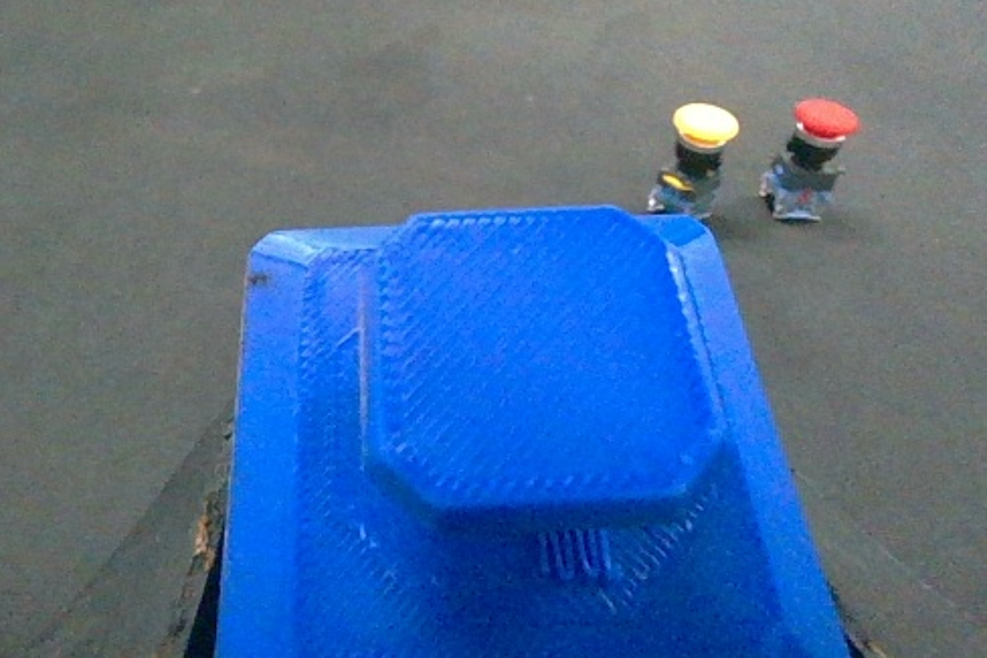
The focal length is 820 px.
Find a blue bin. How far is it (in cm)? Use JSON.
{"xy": [514, 478], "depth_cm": 6.1}
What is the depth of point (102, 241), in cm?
53.2
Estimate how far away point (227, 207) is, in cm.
56.9
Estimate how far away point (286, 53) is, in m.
0.77
